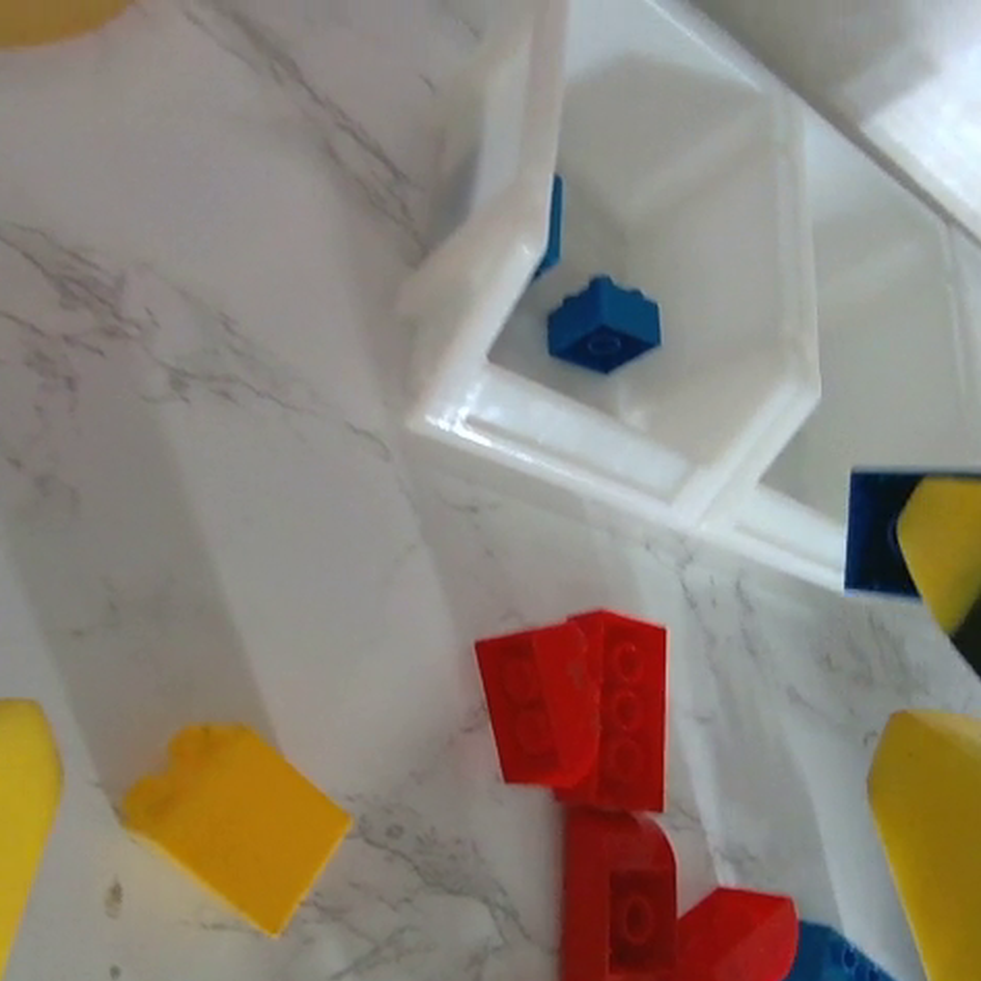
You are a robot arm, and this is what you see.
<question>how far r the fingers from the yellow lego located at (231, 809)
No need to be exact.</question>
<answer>0.11 metres.</answer>
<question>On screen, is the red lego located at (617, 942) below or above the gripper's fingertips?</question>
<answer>Below.</answer>
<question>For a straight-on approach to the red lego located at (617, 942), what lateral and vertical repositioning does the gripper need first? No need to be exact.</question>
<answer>Right: 0.05 metres; down: 0.17 metres.</answer>
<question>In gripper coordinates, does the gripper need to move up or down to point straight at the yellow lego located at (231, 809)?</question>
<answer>Down.</answer>
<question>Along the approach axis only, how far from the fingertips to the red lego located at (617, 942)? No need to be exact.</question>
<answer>0.08 metres.</answer>
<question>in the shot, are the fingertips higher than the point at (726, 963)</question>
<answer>Yes.</answer>
